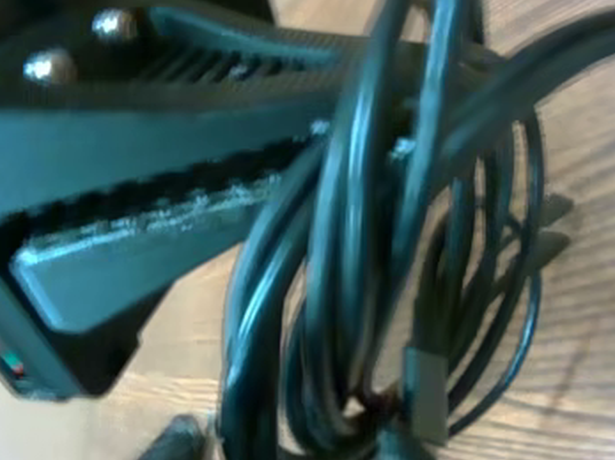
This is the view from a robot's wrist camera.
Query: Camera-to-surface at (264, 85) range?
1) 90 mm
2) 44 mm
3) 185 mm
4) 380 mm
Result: 1
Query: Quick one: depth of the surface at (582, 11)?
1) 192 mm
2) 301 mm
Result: 2
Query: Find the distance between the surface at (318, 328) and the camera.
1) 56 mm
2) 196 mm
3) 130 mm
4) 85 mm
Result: 4
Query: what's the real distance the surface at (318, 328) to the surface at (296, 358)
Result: 8 mm
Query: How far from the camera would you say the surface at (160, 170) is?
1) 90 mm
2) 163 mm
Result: 1
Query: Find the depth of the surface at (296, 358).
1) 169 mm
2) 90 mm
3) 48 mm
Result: 2
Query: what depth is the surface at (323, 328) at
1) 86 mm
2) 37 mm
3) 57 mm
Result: 1
